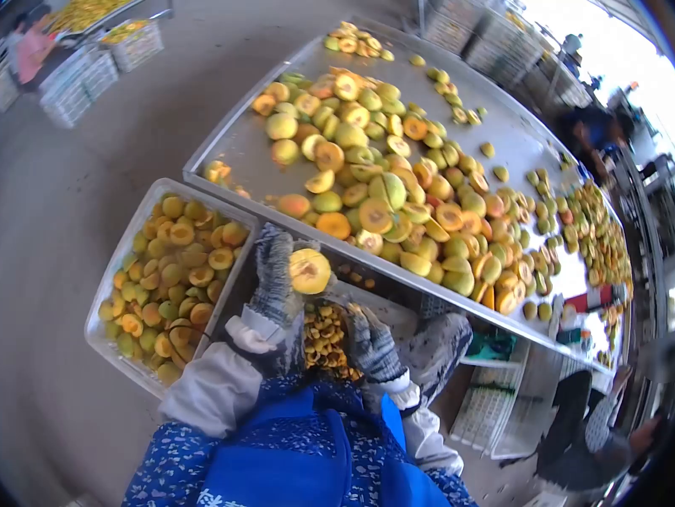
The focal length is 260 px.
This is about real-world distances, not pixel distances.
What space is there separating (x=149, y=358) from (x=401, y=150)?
2.907 feet

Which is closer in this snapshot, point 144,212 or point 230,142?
point 230,142

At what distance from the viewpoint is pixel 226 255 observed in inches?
23.99

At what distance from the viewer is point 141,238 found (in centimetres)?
59.1

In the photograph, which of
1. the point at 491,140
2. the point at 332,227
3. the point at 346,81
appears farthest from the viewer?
the point at 491,140

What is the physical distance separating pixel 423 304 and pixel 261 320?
0.770 m

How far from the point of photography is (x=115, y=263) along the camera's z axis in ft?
1.737

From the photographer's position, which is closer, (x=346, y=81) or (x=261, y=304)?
(x=261, y=304)

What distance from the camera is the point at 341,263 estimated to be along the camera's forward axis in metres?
0.948

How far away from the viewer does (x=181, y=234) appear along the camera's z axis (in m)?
0.581

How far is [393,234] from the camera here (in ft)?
1.605

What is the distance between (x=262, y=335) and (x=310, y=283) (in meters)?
0.100

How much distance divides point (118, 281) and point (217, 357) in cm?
52.6

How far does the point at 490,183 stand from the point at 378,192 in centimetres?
47.6

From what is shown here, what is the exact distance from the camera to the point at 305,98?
54.1cm

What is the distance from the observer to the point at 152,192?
0.600 metres

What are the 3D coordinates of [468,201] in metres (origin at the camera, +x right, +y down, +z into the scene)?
(0.330, -0.127, 0.585)

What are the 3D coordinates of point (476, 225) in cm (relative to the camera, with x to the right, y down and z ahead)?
(33.4, -6.2, 55.6)

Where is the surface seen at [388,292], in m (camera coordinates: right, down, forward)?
(0.184, 0.140, 0.911)

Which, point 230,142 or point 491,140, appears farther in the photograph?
point 491,140

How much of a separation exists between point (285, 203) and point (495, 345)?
744 mm

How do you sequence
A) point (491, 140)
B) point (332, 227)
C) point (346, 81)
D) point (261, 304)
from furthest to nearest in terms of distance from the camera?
point (491, 140) → point (346, 81) → point (332, 227) → point (261, 304)

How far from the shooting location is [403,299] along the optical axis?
900 millimetres
